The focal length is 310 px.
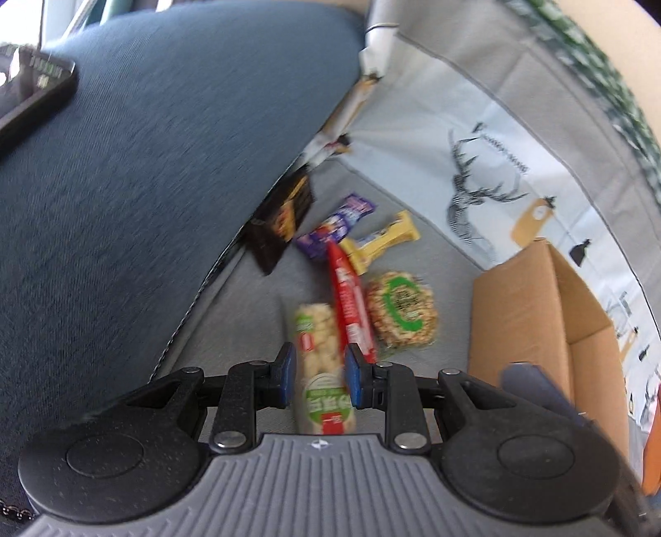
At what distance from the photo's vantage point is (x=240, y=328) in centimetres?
23.2

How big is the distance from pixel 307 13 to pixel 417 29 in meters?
0.21

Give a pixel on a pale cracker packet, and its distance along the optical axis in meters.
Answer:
[320, 372], 0.218 meters

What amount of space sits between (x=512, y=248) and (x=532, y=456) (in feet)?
1.87

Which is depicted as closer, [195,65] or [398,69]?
[195,65]

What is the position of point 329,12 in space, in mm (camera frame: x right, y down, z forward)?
(12, -380, 320)

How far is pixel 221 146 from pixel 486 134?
1.581ft

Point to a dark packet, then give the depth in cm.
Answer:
(281, 225), 26.8 cm

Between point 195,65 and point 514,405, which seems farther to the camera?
point 195,65

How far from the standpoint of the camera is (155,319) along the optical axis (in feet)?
0.39

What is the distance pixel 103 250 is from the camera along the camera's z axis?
0.274ft

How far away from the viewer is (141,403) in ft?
0.23

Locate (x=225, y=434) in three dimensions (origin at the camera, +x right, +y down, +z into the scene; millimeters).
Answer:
(-22, 36, 61)

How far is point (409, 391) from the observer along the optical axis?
8.2 cm

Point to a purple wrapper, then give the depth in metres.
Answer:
(337, 227), 0.309 metres

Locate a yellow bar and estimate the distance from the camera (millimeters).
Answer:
(382, 242), 322 millimeters

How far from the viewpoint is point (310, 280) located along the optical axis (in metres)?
0.29

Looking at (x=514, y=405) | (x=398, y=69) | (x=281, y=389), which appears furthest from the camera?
(x=398, y=69)

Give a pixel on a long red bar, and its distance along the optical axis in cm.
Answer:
[350, 304], 24.8 cm

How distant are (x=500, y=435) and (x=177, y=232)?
5.18 inches

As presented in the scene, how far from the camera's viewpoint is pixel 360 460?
5.5 cm

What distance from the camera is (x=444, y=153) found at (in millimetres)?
445

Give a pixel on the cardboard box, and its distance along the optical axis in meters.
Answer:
(525, 322), 0.275 meters
